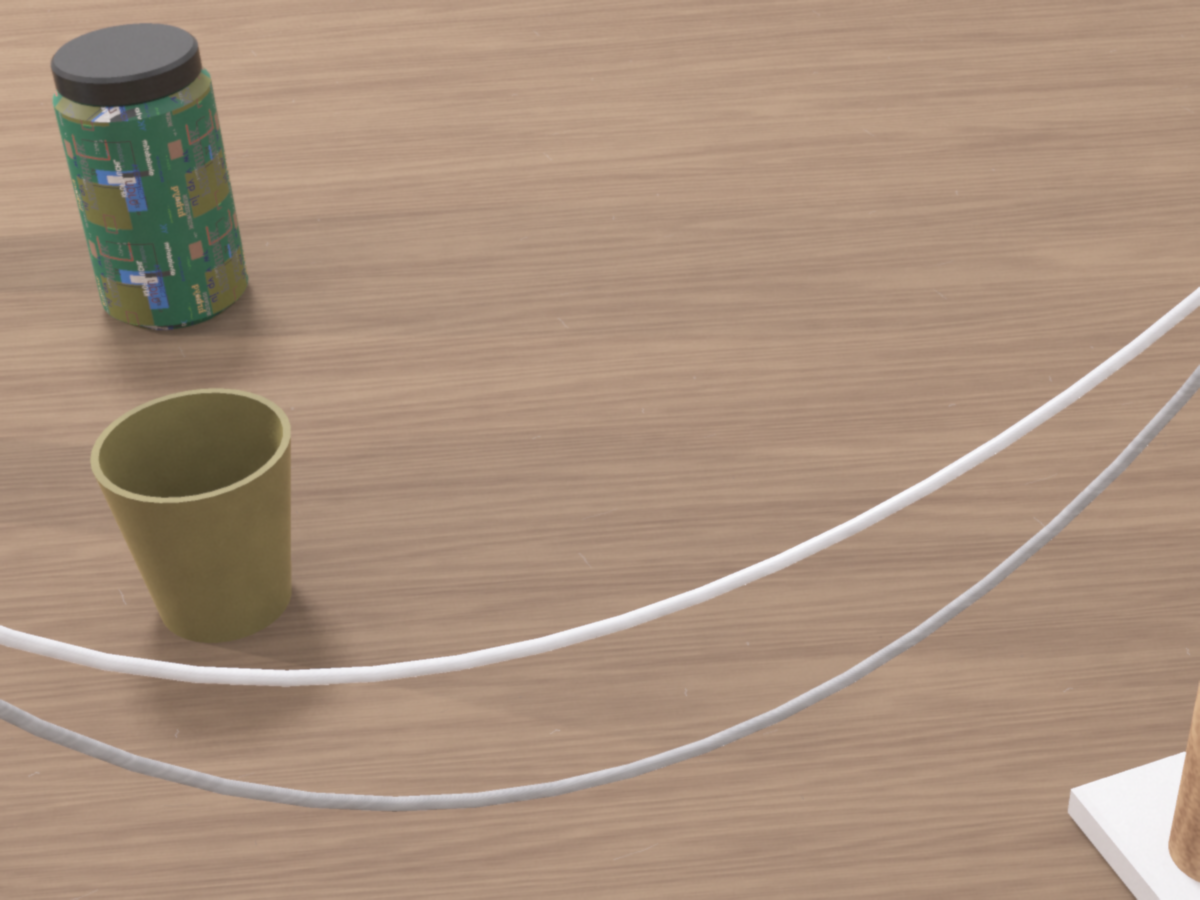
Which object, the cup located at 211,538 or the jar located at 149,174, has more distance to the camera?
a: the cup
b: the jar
b: the jar
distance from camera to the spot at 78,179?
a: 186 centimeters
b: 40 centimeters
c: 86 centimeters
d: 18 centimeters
c: 86 centimeters
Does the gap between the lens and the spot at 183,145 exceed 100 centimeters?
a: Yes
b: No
b: No
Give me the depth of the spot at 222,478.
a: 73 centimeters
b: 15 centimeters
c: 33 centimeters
a: 73 centimeters
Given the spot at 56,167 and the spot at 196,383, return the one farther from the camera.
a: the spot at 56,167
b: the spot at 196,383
a: the spot at 56,167
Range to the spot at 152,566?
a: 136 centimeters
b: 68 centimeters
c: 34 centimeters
b: 68 centimeters
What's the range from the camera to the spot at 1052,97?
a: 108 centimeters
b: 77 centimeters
a: 108 centimeters
